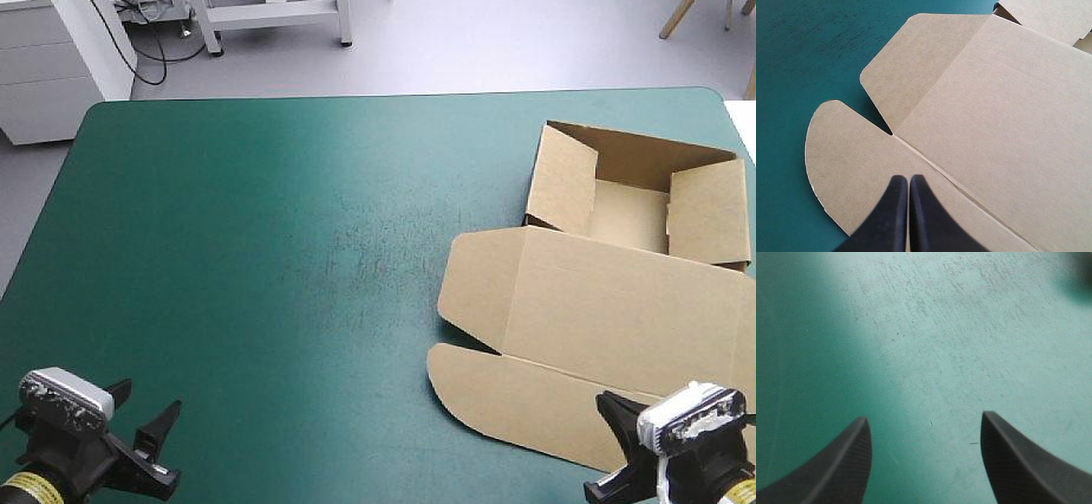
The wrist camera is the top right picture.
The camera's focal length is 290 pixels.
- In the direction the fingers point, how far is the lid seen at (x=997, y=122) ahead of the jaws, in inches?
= 6.7
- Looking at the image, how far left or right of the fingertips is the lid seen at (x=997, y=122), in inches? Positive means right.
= 3.7
